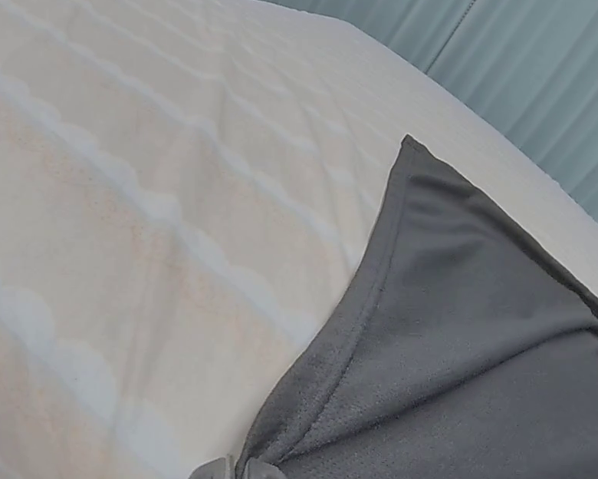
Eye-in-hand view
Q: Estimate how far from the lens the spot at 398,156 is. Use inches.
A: about 14.9 inches
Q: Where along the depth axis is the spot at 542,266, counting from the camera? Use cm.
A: about 38.5 centimeters
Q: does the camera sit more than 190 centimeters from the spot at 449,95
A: nope
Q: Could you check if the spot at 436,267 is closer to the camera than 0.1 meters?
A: nope
